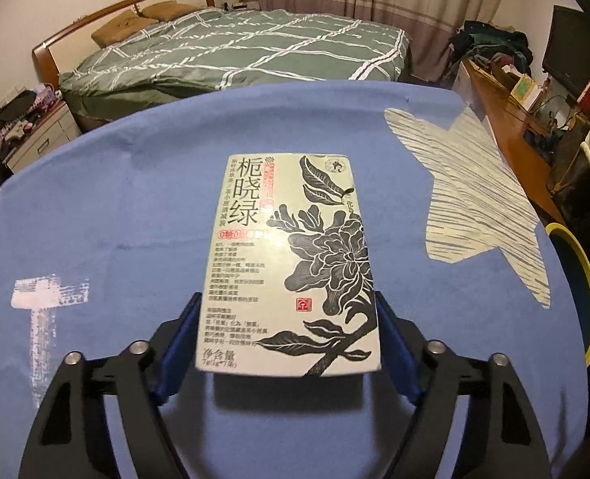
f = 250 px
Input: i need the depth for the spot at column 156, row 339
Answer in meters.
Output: 0.076
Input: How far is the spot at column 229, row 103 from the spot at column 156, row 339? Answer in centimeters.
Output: 19.5
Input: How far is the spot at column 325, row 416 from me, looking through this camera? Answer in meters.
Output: 0.097
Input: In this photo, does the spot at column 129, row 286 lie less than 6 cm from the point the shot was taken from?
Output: No
